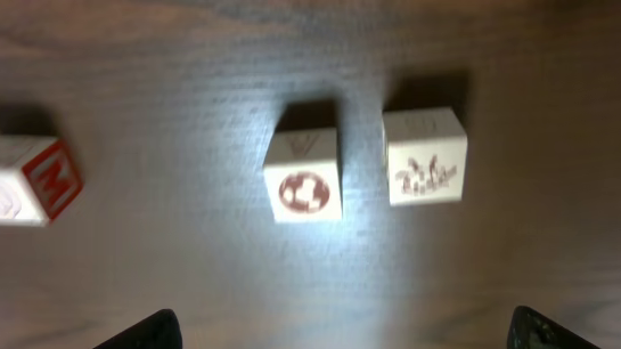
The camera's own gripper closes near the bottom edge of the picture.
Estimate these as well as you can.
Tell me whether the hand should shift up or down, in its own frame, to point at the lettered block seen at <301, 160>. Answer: It's up.
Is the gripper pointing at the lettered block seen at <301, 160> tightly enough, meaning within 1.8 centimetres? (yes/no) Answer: No
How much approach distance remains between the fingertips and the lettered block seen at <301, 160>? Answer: About 0.071 metres, forward only.
